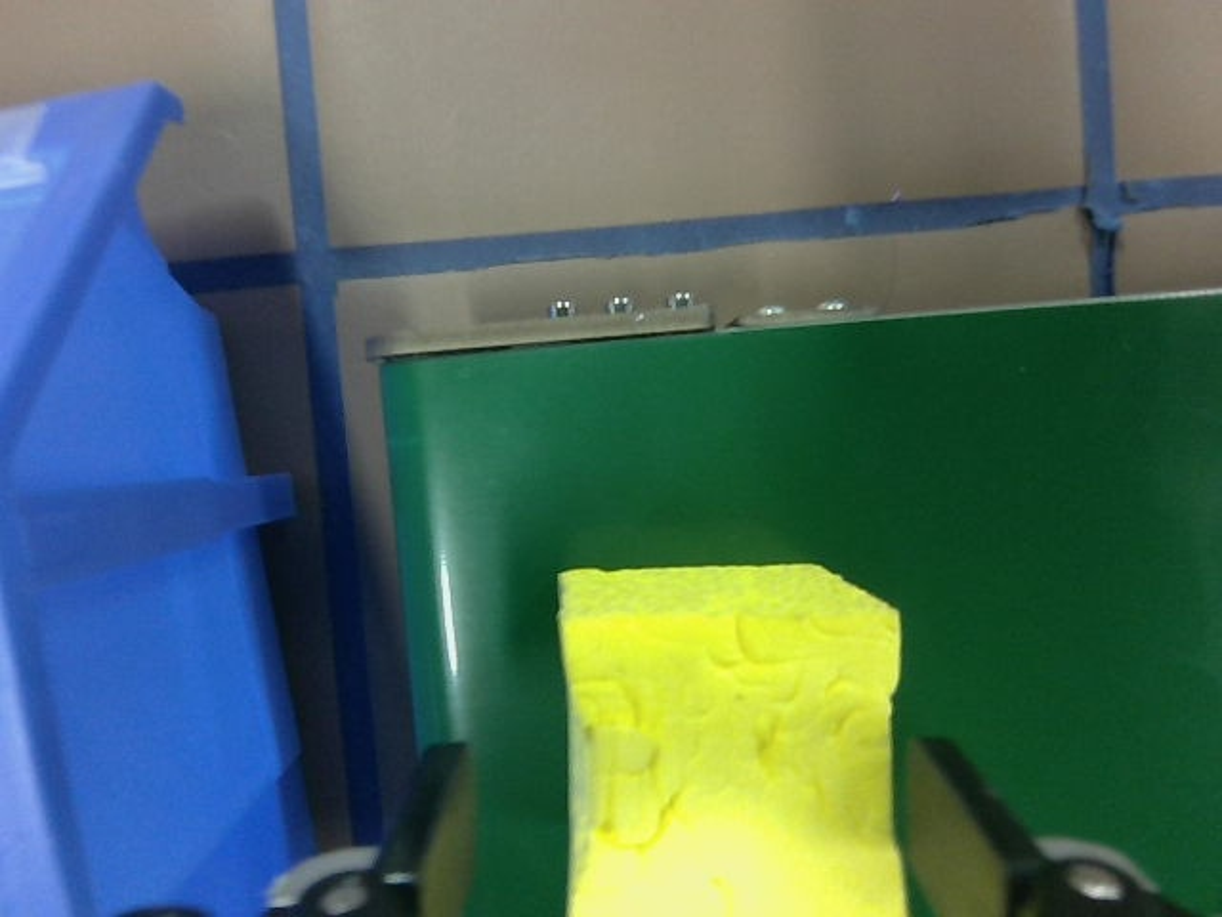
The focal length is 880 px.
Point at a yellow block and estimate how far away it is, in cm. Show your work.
Location: (734, 738)
Edge pixels: (569, 747), (892, 738)
Size in the image = √((892 - 569)² + (747 - 738)²) = 323 px
True size ≈ 5.6 cm
Distance = focal length × true size / size in the image = 880 × 5.6 / 323 = 15.3 cm
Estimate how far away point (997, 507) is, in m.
0.208
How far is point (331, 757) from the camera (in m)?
0.275
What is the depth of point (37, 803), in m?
0.138
